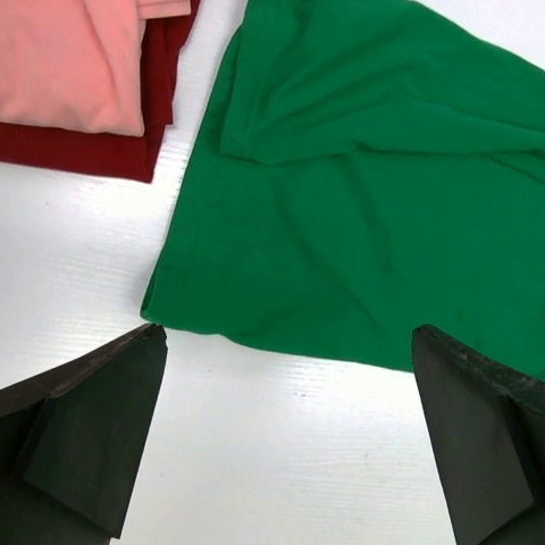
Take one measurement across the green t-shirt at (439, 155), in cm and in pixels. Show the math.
True size ≈ 26.9 cm
Edge pixels: (403, 369), (461, 29)
Size in the image = √((461 - 403)² + (369 - 29)²) = 345 px
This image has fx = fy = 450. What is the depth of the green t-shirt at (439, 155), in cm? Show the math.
Depth = focal length · true size / size in the image = 450 · 26.9 / 345 = 35.1 cm
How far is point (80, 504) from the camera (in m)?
0.09
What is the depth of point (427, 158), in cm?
34.8
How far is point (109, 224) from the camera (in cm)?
30.7
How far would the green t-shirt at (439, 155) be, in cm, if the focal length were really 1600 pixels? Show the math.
Depth = focal length · true size / size in the image = 1600 · 26.9 / 345 = 124.8 cm
